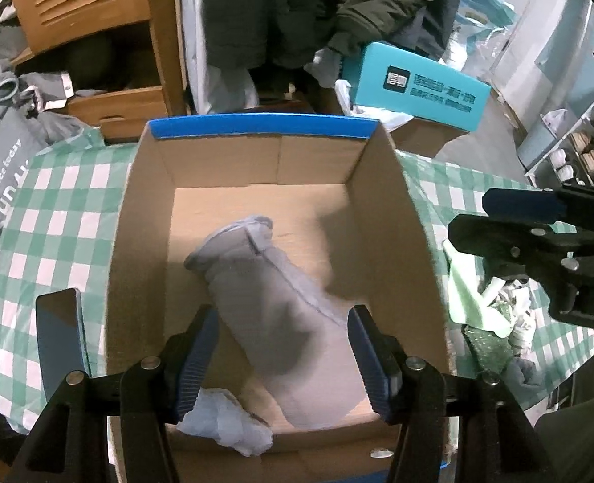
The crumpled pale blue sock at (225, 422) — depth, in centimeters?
17.9cm
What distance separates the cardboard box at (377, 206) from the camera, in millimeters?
261mm
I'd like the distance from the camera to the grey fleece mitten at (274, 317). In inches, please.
8.5in
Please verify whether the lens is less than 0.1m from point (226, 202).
no
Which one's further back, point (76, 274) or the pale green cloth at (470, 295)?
the pale green cloth at (470, 295)
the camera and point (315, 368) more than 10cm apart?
yes
